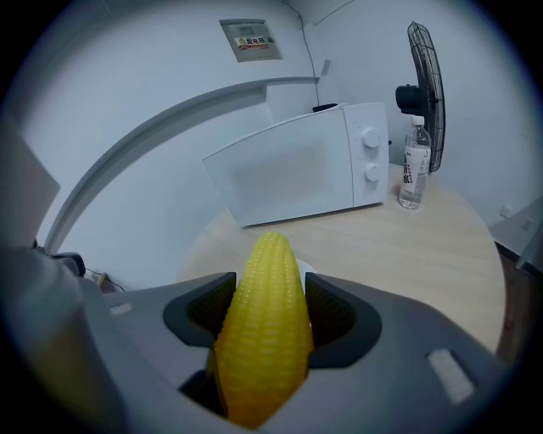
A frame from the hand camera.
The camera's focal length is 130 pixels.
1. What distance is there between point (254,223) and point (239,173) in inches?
6.5
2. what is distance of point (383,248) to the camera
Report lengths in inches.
8.0
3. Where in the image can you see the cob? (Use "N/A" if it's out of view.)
(265,322)
